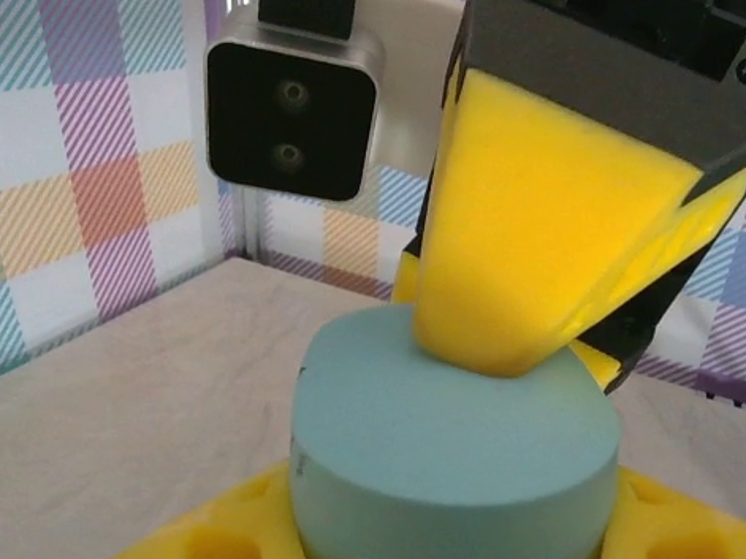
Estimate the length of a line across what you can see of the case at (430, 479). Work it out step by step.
True span ≈ 3.5 cm
Edges: (290, 479), (615, 479)
Apparent span = 615 − 290 = 325 px
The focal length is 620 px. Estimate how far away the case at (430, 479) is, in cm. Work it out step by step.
Distance from the camera = focal length × true span / apparent span = 620 × 3.5 / 325 = 6.7 cm
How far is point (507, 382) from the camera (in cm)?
8.0
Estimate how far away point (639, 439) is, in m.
0.594
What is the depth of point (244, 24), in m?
0.145
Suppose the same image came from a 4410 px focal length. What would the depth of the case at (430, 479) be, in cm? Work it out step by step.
Distance from the camera = focal length × true span / apparent span = 4410 × 3.5 / 325 = 47.5 cm
